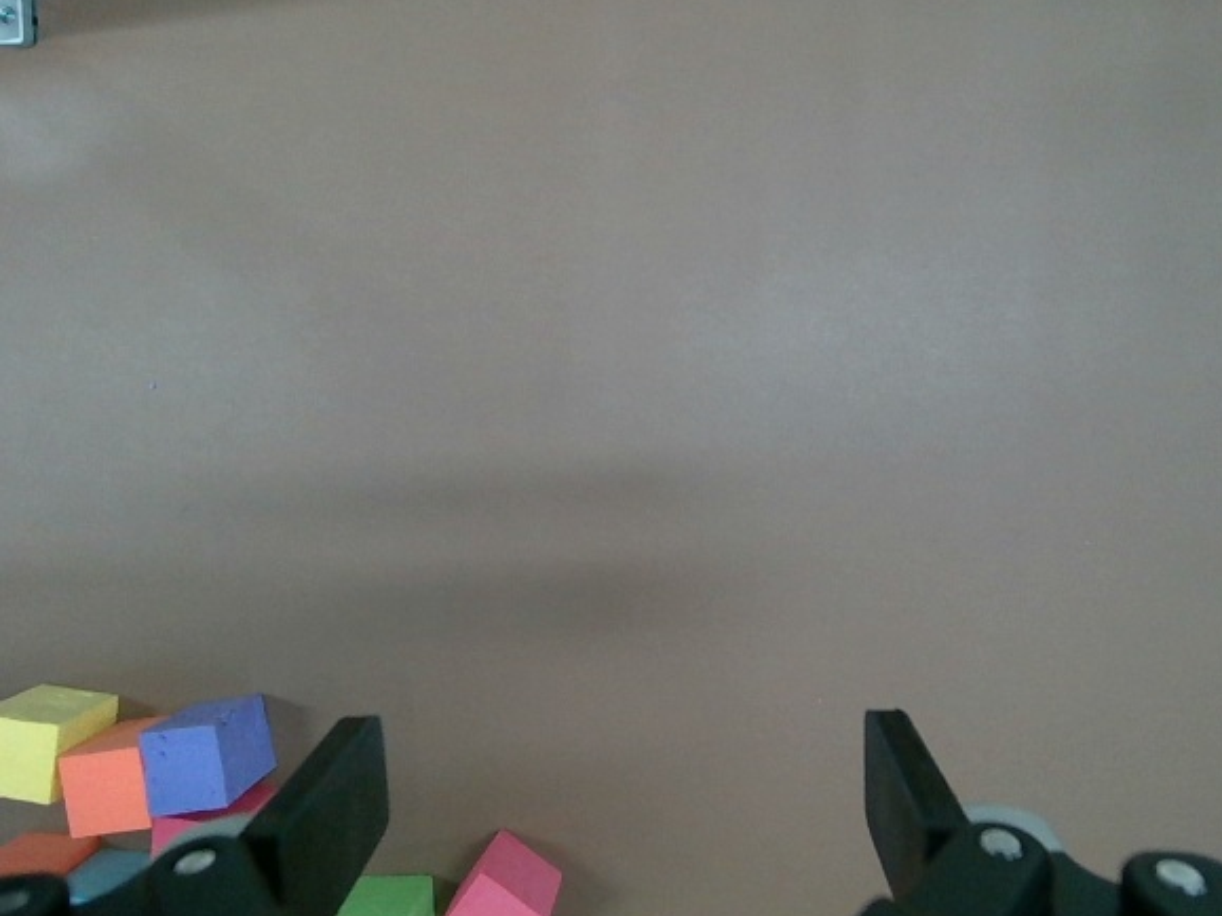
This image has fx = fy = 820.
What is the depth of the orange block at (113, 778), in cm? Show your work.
Physical span ~ 6.9 cm
Edge pixels: (107, 732), (120, 830)
Span in the image = sqrt((120 - 107)**2 + (830 - 732)**2) = 99 px
Depth = focal length * physical span / span in the image = 820 * 6.9 / 99 = 57.2 cm
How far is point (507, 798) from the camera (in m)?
0.626
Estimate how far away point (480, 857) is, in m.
0.629
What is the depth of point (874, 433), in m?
0.600
